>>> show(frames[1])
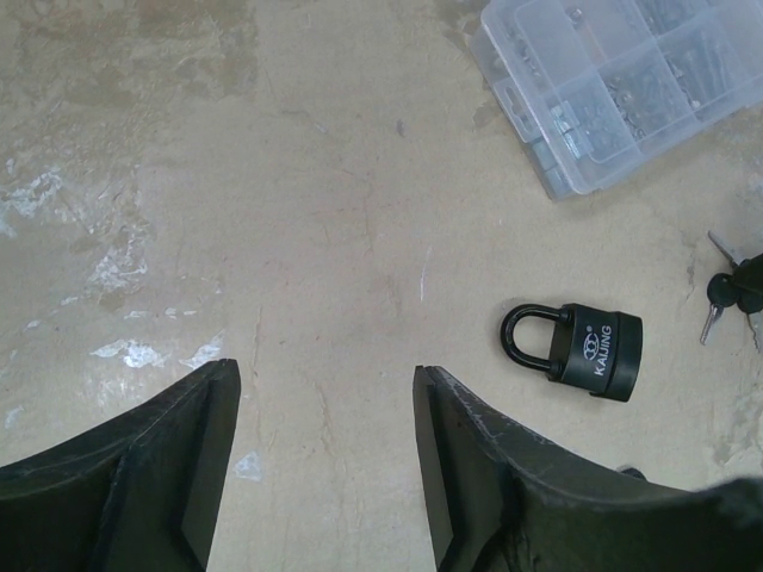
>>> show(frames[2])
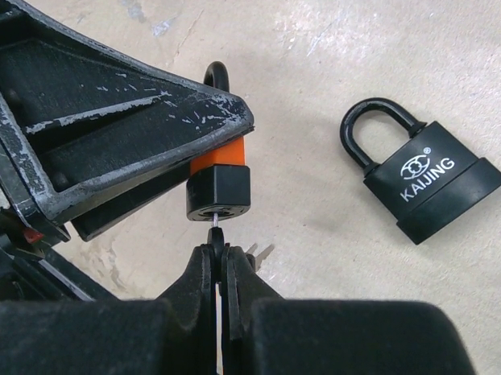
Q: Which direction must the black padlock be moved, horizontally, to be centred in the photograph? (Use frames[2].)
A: left
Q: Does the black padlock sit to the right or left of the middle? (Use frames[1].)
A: right
